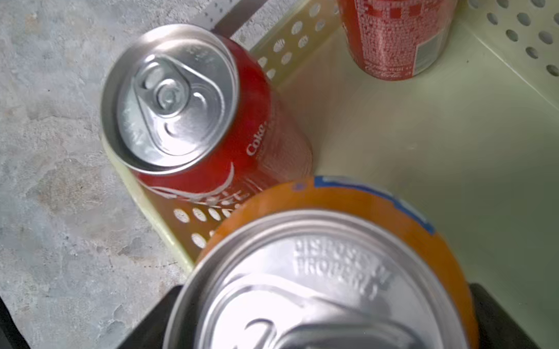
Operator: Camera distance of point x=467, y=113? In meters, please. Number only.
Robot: 0.211
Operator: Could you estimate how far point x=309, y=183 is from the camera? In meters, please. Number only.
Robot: 0.083
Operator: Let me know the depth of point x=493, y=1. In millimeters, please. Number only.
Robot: 187
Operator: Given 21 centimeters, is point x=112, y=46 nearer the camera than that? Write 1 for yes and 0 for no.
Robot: 0
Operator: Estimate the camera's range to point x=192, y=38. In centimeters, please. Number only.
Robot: 13.7
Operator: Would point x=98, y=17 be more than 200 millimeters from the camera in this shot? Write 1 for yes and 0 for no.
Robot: 1
